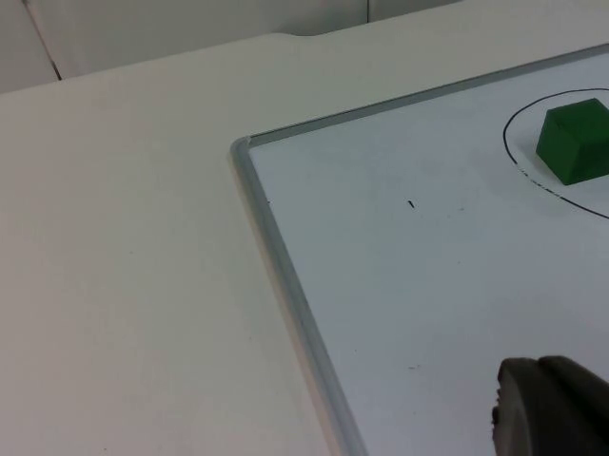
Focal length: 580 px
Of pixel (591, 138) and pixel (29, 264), pixel (591, 138) is higher.
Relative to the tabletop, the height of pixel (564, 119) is 5.2 cm.
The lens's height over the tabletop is 37.7 cm.
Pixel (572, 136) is 5.0 cm above the tabletop.
